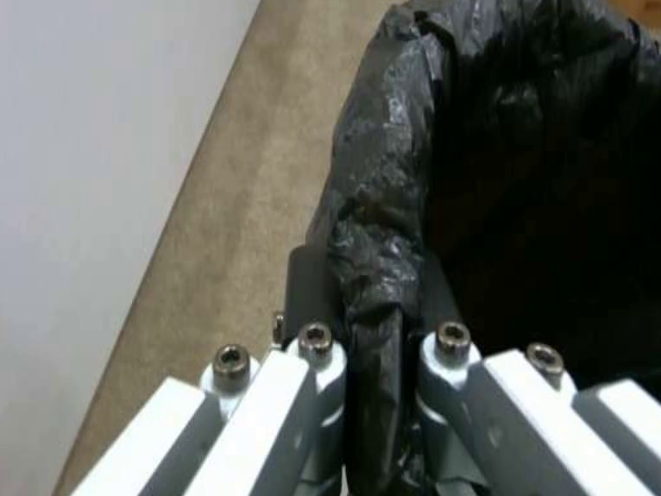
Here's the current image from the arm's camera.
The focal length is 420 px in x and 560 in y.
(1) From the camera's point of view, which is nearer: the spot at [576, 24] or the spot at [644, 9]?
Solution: spot at [576, 24]
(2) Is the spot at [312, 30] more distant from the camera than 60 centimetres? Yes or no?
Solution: Yes
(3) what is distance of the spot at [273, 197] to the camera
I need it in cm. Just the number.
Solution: 77.6
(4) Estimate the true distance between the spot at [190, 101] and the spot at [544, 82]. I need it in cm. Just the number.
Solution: 71.9
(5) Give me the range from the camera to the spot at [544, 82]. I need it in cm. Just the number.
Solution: 16.7
